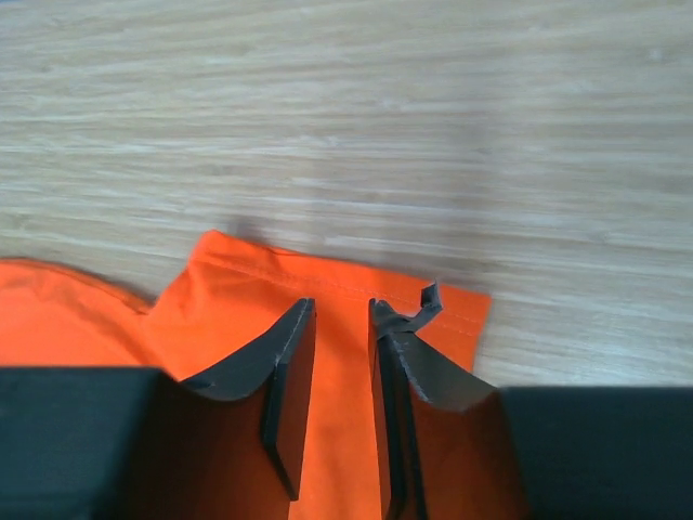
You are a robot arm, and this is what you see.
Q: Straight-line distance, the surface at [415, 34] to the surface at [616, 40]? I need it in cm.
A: 8.6 cm.
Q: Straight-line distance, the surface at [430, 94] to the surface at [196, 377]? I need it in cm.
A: 17.0 cm.
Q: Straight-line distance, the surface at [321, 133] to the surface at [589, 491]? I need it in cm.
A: 20.9 cm.
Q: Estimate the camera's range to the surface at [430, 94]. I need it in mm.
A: 199 mm.
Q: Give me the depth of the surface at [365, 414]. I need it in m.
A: 0.208 m.
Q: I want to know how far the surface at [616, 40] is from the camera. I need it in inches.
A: 6.8 in.
